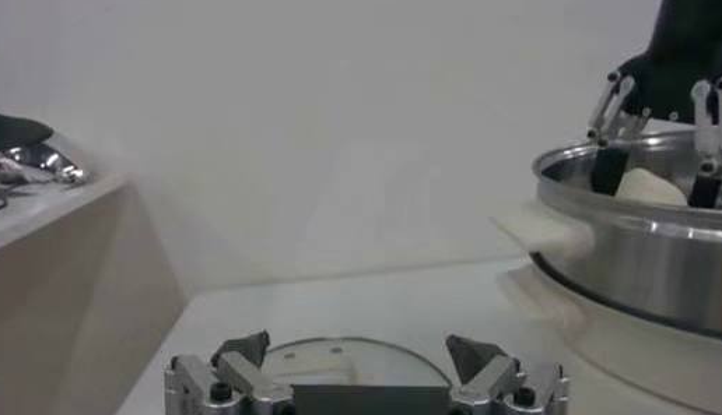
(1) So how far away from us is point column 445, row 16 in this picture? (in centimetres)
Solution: 62.9 cm.
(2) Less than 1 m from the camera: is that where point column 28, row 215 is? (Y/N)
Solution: Y
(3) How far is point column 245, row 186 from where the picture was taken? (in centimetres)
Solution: Point column 245, row 186 sits about 68.4 cm away.
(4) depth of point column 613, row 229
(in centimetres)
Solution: The depth is 28.7 cm.
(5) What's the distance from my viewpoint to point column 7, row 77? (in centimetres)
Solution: It's about 62.5 cm away.
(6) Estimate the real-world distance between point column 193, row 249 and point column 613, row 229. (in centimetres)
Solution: About 59.7 cm apart.
